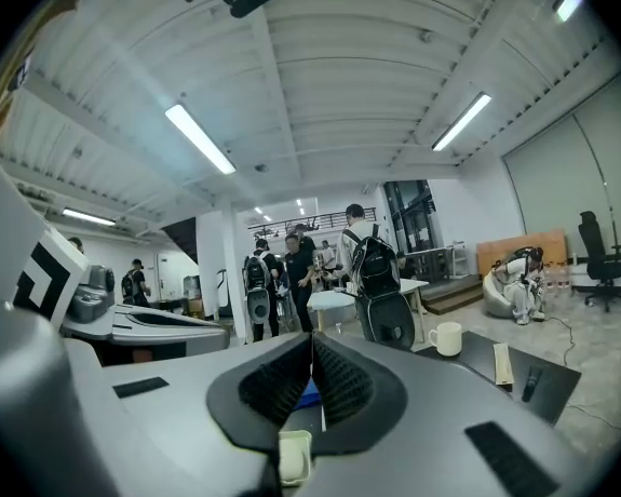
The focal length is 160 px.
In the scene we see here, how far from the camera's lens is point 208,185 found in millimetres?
2793

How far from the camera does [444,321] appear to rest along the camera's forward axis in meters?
2.02

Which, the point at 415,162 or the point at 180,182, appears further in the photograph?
the point at 415,162

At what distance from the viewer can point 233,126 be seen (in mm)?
1692

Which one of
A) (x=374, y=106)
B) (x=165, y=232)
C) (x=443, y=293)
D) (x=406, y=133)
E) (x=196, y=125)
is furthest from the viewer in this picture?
(x=165, y=232)

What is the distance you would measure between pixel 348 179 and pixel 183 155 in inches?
116.79

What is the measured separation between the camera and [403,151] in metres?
2.55

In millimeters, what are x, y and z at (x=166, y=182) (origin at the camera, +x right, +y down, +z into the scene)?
(-2597, -1221, 2287)

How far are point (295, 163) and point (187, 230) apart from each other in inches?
141.55

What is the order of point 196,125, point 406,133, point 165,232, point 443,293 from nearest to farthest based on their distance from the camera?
1. point 196,125
2. point 406,133
3. point 443,293
4. point 165,232

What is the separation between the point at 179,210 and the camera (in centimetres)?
325.3

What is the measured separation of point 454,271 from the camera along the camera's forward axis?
327.3 cm

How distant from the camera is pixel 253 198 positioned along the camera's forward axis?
325.0 centimetres

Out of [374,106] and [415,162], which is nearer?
[374,106]

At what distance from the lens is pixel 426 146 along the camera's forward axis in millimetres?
2182

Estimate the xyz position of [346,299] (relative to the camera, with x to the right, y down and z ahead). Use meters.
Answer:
(0.427, 0.614, 1.880)

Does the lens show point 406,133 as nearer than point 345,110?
No

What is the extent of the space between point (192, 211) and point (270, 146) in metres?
2.44

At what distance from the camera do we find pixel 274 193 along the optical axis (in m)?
3.35

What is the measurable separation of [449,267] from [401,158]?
9.632 feet

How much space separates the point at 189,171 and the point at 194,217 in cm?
179.3

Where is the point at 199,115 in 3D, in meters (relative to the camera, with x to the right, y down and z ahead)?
(-1.271, -1.542, 1.359)

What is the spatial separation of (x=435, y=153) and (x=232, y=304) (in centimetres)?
523.5
